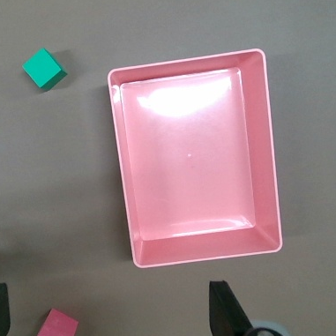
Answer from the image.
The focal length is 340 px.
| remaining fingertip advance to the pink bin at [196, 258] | 38 cm |
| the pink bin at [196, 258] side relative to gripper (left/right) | right |
